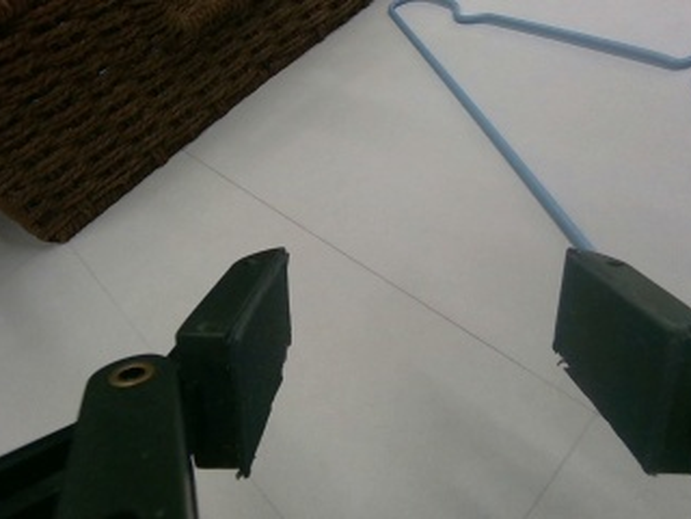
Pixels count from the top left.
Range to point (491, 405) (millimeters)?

159 millimeters

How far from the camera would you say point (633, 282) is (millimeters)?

80 millimeters

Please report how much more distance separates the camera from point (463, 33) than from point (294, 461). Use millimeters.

134 millimeters

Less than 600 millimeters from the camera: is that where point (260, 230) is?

Yes

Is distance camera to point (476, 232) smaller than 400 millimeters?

Yes

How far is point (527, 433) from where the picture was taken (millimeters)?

150 millimeters

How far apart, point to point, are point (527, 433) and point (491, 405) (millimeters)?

15 millimeters

